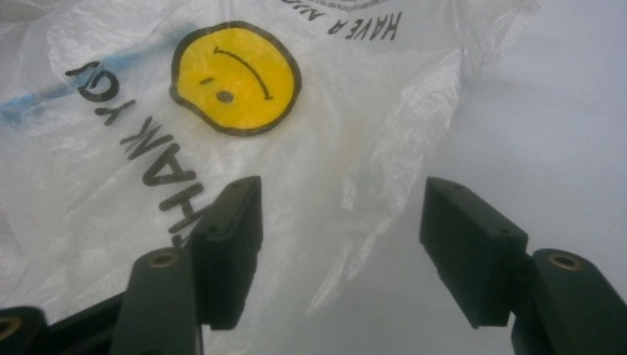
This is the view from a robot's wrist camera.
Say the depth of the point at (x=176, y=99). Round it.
The point at (x=176, y=99) sits about 24 centimetres away.
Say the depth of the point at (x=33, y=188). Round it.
The point at (x=33, y=188) sits about 21 centimetres away.
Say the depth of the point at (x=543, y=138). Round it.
The point at (x=543, y=138) sits about 19 centimetres away.
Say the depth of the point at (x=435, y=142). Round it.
The point at (x=435, y=142) sits about 19 centimetres away.
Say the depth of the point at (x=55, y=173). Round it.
The point at (x=55, y=173) sits about 22 centimetres away.
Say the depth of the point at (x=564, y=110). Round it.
The point at (x=564, y=110) sits about 20 centimetres away.
